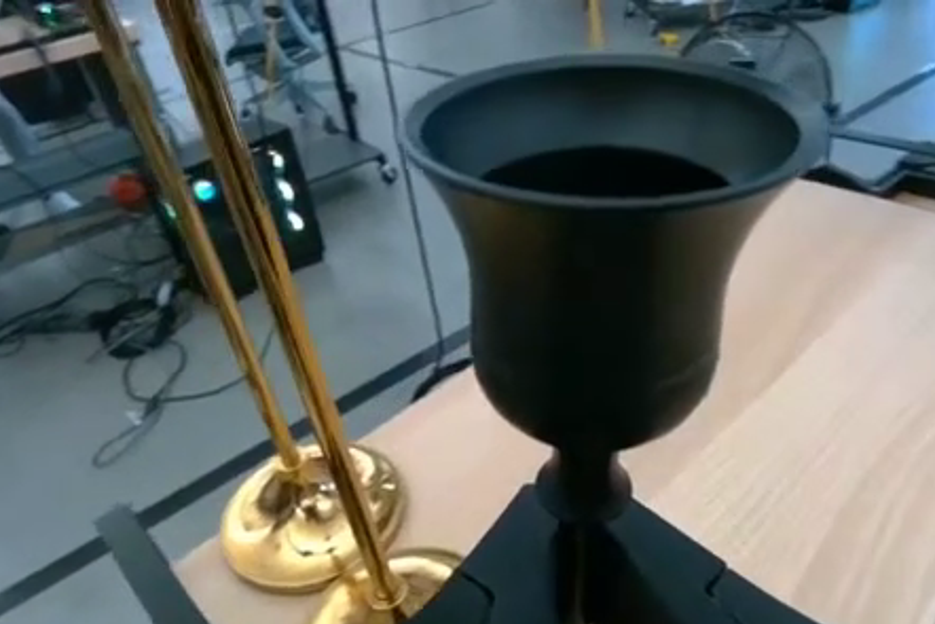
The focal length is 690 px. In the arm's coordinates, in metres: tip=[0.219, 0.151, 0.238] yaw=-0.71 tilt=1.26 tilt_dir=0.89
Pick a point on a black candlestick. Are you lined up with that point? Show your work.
Black candlestick: at (608, 233)
Spot straight below the gripper: below the image
Gap right in the image ≈ 0.005 m
Gap up in the image ≈ -0.015 m (as if seen from straight overhead; perspective puts the point's pixel above the landing spot)
Image right, in the arm's axes = (cos(yaw), sin(yaw)) = (cos(-0.71), sin(-0.71)) = (0.758, -0.652)
Image up, in the arm's axes = (-sin(yaw), cos(yaw)) = (0.652, 0.758)
Move = gap right × image right + gap up × image up = 0.005 × (0.758, -0.652) + (-0.015) × (0.652, 0.758) = (-0.006, -0.015) m
Goal = tip + move = (0.219, 0.151) + (-0.006, -0.015) = (0.213, 0.136) m
Distance to move = √((-0.006)² + (-0.015)²) = 0.016 m
Lined up (within 0.02 m)? 0.016 < 0.02, so yes
